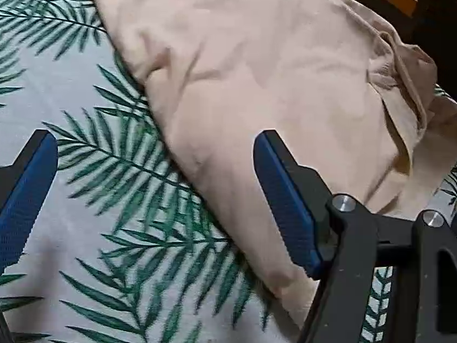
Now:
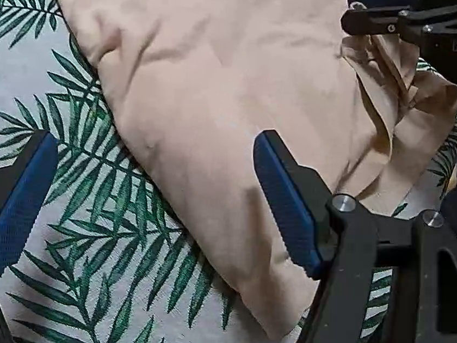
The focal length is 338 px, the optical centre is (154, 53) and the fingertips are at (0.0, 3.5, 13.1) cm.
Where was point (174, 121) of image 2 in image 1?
[219, 138]
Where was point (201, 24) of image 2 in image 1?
[240, 46]
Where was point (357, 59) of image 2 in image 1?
[382, 84]
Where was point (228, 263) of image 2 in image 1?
[273, 270]
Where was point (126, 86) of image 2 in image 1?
[175, 104]
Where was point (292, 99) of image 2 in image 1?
[325, 122]
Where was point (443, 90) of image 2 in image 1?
[456, 115]
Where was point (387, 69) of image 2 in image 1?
[408, 94]
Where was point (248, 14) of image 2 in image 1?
[283, 38]
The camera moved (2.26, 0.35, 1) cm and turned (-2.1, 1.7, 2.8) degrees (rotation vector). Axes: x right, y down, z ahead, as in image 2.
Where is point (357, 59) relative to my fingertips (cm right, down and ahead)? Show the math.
In image 1: (382, 84)
Lens distortion: too large to triangulate
Depth by eye ~ 20.0 cm
Right of the camera ~ 13.8 cm
Down from the camera ~ 0.4 cm
Offset = (right, down, depth) - fingertips = (13.8, 0.4, 20.0) - (0.0, 3.5, 13.1) = (13.8, -3.1, 6.9) cm
Would closing now pinch that exact spot? no
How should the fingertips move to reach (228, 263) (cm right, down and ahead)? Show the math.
In image 1: (273, 270)
Lens distortion: too large to triangulate
Depth by eye ~ 11.6 cm
Right of the camera ~ 3.0 cm
Down from the camera ~ 8.6 cm
Offset = (right, down, depth) - fingertips = (3.0, 8.6, 11.6) - (0.0, 3.5, 13.1) = (3.0, 5.1, -1.5) cm
Would closing now pinch that exact spot? no
